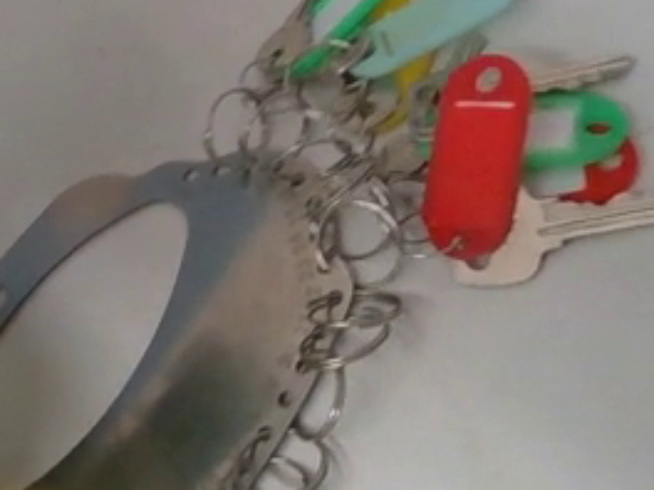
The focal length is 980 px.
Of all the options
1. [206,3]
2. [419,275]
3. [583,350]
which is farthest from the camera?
[206,3]

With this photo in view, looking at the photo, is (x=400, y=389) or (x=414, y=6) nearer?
(x=400, y=389)

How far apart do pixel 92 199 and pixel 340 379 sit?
0.344ft

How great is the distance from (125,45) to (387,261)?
128mm

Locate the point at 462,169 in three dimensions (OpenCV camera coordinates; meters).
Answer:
(0.030, -0.017, 0.236)

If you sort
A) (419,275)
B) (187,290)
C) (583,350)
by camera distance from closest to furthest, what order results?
(583,350), (419,275), (187,290)

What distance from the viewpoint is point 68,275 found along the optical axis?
292 mm

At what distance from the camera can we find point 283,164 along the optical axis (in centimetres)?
27.9

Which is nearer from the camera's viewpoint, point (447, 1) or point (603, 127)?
point (603, 127)

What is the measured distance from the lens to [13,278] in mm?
299

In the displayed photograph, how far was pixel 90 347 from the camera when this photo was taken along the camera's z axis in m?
0.28

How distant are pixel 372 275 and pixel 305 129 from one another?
5.1 centimetres

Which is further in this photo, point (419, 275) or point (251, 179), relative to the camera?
point (251, 179)

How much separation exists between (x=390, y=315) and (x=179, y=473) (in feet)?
0.22

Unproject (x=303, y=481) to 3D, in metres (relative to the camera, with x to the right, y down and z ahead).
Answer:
(-0.006, 0.058, 0.238)

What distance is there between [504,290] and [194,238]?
0.09m

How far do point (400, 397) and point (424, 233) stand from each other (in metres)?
0.04

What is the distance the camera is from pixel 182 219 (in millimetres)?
284

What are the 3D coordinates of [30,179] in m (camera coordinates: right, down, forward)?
(-0.098, -0.022, 0.314)

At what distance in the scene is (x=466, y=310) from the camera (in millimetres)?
242

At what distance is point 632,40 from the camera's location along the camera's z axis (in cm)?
25.5

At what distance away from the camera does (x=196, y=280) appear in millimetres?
273

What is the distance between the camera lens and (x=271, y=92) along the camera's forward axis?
0.29 m
